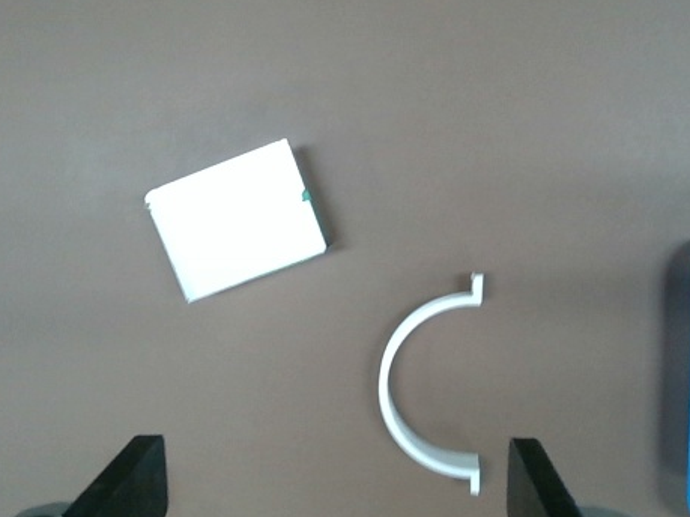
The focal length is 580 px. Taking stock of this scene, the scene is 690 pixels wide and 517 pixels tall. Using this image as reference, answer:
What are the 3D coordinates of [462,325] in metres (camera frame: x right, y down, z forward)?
(0.107, 0.061, 0.527)

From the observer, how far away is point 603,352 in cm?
51.6

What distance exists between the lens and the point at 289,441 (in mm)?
561

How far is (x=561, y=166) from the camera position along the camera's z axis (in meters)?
0.497

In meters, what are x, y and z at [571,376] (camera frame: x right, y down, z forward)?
(0.207, 0.108, 0.522)

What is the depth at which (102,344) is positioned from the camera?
22.36 inches

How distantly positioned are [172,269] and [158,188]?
7.6 cm

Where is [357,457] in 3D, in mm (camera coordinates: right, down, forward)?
(12, 189, 556)

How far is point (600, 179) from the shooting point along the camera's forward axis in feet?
1.624

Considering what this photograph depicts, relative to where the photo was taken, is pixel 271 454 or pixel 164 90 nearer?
pixel 164 90

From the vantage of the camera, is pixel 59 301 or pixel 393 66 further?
pixel 59 301

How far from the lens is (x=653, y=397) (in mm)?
517

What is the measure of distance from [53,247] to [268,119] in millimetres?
238

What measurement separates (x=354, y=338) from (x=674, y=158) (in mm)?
323

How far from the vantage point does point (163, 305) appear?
55.6cm

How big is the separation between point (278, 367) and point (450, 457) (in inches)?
7.05

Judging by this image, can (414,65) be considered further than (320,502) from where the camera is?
No

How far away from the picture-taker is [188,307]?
21.77 inches

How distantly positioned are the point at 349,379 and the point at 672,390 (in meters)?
0.295

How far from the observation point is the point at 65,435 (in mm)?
586

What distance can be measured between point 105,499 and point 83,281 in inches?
19.00
